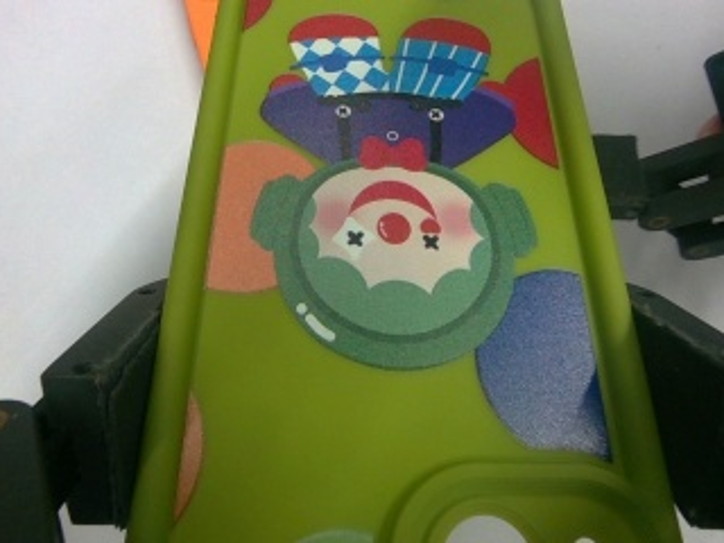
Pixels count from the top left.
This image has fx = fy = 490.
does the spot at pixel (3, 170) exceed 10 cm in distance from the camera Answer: Yes
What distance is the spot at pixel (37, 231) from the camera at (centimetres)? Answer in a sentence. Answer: The camera sees the spot at pixel (37, 231) at a depth of 19.2 cm.
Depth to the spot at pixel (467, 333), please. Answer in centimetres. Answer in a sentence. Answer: The spot at pixel (467, 333) appears at a camera distance of 7.0 cm.
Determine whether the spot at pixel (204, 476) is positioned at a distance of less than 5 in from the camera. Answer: Yes
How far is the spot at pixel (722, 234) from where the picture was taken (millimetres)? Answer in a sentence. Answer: The distance between the lens and the spot at pixel (722, 234) is 136 mm.
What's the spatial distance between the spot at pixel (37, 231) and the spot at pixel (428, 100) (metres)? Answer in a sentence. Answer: The segment joining the spot at pixel (37, 231) and the spot at pixel (428, 100) has a length of 0.178 m.
